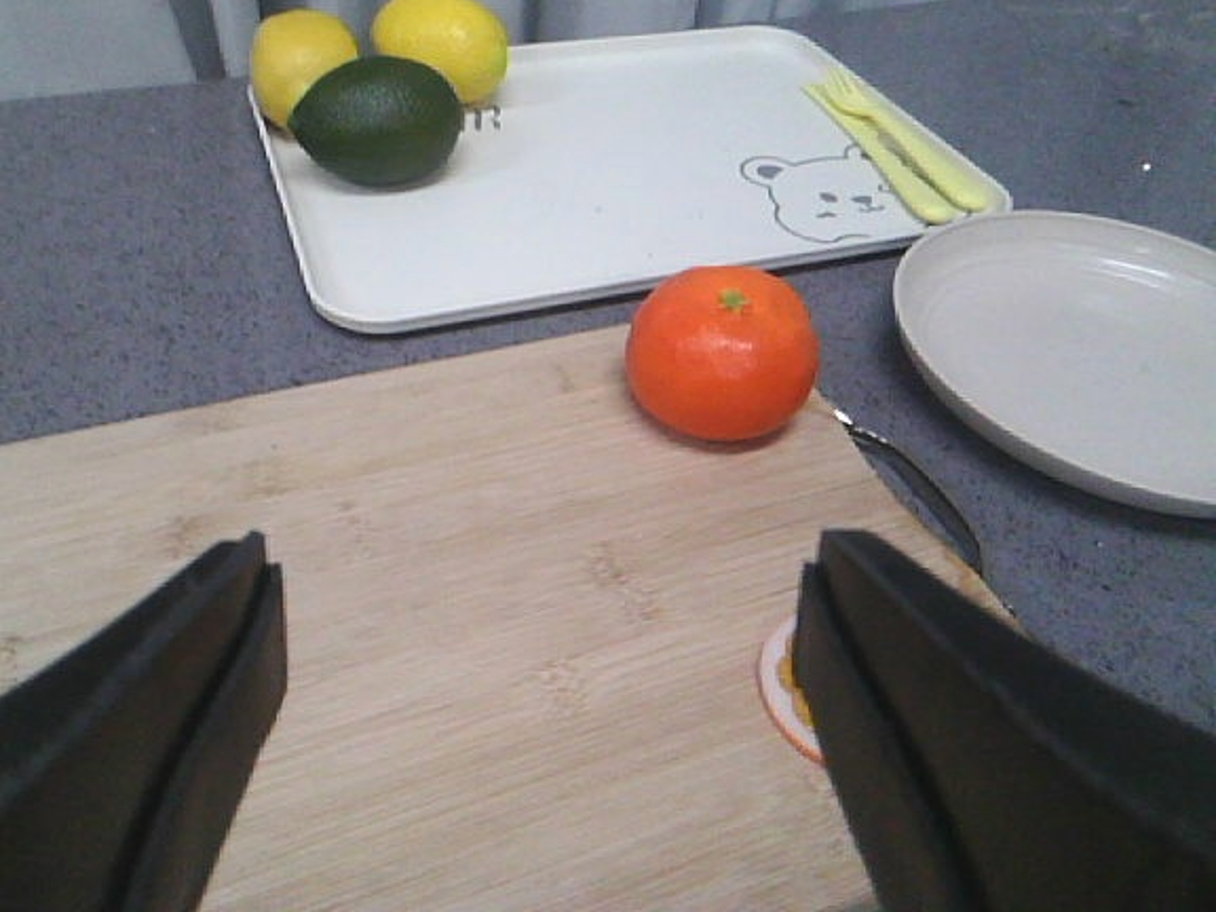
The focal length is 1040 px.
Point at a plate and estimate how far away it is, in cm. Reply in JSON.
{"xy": [632, 161], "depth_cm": 58.1}
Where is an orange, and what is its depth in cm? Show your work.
Location: (720, 347)
Edge pixels: (625, 353), (818, 353)
Span in the image = 818 - 625 = 193 px
Physical span ≈ 7.0 cm
Distance from the camera = focal length * physical span / span in the image = 1040 * 7.0 / 193 = 37.7 cm
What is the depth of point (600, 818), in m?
0.28
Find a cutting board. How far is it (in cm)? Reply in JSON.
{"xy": [537, 583], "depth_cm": 34.0}
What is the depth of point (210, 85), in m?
0.62
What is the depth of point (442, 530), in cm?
35.4
